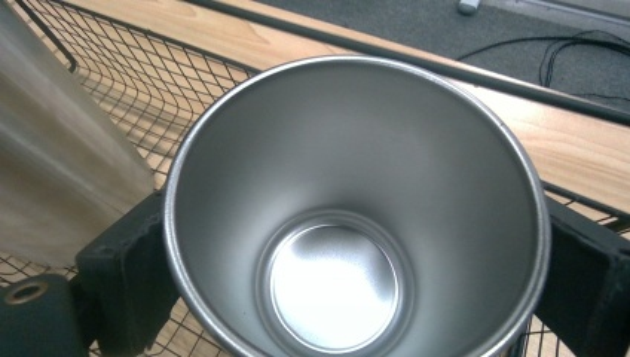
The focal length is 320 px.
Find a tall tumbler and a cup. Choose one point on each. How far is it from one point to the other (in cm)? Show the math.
Tall tumbler: at (58, 162), depth ≈ 14.5 cm
Cup: at (349, 207), depth ≈ 11.8 cm
Gap across the image ≈ 12.9 cm
Depth gap = 14.5 - 11.8 = 2.7 cm
Distance = sqrt(gap across the image^2 + depth gap^2) = sqrt(12.9^2 + 2.7^2) = 13.2 cm
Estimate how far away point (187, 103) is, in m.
0.25
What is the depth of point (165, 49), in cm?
28.4
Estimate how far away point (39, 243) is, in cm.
16.2
